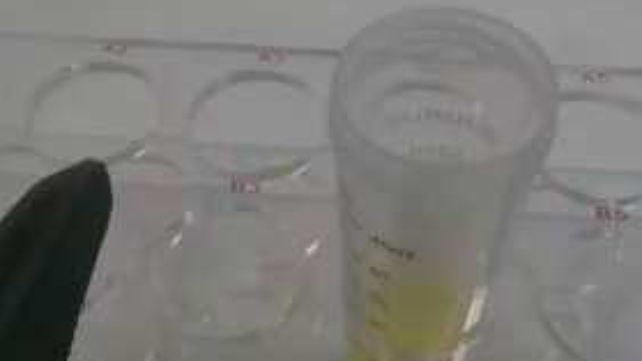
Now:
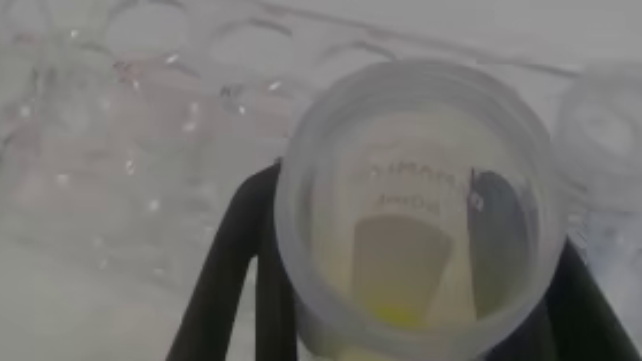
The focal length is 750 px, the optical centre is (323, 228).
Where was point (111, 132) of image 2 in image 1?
hidden
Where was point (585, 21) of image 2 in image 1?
[627, 2]
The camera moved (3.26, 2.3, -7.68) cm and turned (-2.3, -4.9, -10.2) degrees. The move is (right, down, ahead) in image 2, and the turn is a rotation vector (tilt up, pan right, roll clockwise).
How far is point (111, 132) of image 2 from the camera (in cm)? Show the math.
Match in image 1: hidden, so can't triangulate
Depth by eye ≈ 31.2 cm
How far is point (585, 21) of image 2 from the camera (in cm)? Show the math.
Match in image 1: (627, 2)
Lens distortion: small
Corrected for the turn = (627, 2) rotated by (2.3, 4.9, 10.2) degrees = (749, 25)
Parallax in x = 749 − 585 = 164 px
Pixels from centre = 749 − 323 = 426 px
Depth = (focal length × move right − pixels from centre × move ahead) ÷ parallax = (750 × 3.26 − 426 × (-7.68)) ÷ 164 = (2445 − (-3271.68)) ÷ 164 = 5716.68 ÷ 164 = 34.9 cm
